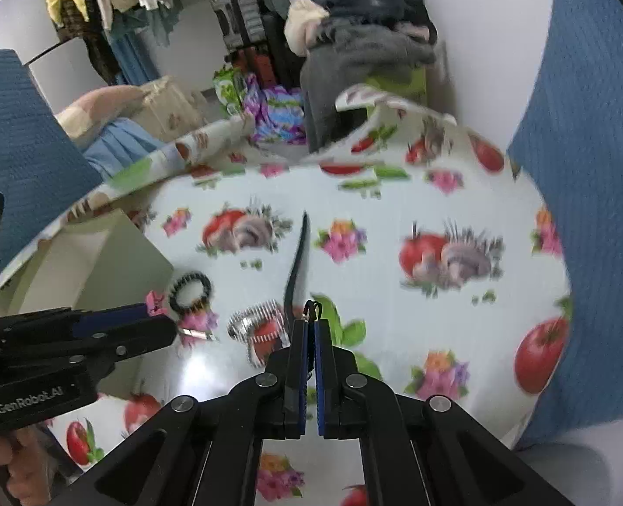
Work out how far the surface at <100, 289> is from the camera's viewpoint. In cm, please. The depth is 19.5 cm.
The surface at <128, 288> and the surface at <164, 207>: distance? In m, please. Straight line: 0.201 m.
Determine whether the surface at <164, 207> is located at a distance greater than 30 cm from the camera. yes
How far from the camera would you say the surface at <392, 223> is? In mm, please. About 293 mm from the camera.
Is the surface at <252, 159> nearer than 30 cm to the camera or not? no
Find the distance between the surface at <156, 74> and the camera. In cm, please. About 174.4 cm from the camera.
